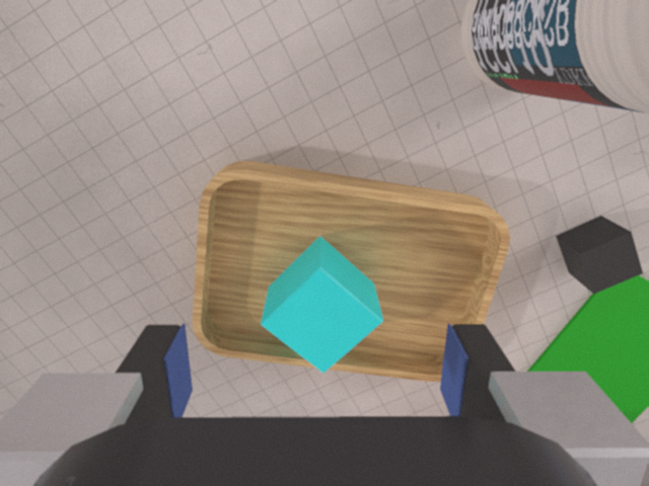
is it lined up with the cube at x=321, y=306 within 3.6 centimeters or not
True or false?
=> True
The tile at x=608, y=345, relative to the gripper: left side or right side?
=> The side of the gripper that the tile at x=608, y=345 is on is the right.
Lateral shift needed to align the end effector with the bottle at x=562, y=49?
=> The lateral offset of the bottle at x=562, y=49 from the gripper fingertips is 6.3 centimeters to the right.
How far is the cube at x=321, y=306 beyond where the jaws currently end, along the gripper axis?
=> Projected onto the approach axis, the distance from the fingertips to the cube at x=321, y=306 comes to 6.7 centimeters.
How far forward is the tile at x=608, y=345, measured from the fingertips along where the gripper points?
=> The remaining forward travel before the fingers are even with the tile at x=608, y=345 is 10.6 centimeters.
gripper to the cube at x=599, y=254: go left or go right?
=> To reach the cube at x=599, y=254, the hand has to go right.
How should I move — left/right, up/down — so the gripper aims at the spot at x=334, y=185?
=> To center the spot at x=334, y=185 on the tool axis, the gripper moves 0.8 centimeters to the right and 2.6 centimeters up.
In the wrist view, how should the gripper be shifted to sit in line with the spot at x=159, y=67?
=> Relative to where the gripper currently aims, the spot at x=159, y=67 lies 6.7 centimeters to the left and 7.4 centimeters up.
